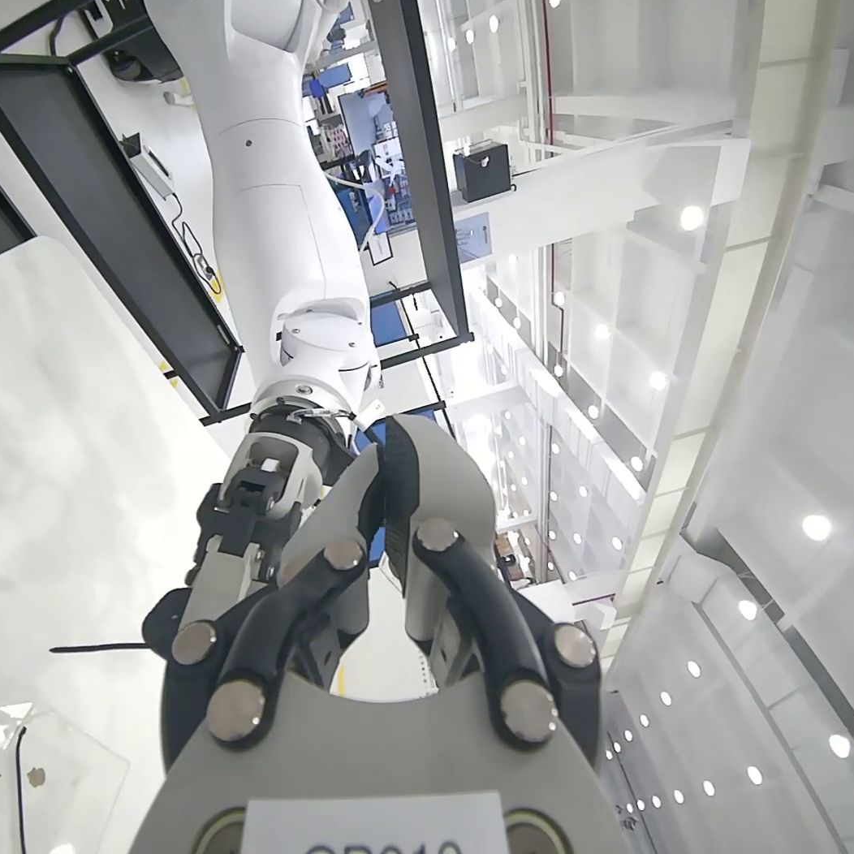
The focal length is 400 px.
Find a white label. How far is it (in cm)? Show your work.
Pixel: (438, 822)
Edges: (245, 823), (503, 823)
Span in pixels = 503 - 245 = 258 px
Real span ≈ 3.2 cm
Distance = focal length · real span / span in pixels = 400 · 3.2 / 258 = 5.0 cm
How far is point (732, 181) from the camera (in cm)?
222.9
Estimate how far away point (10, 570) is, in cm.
26.5
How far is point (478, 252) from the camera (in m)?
2.799
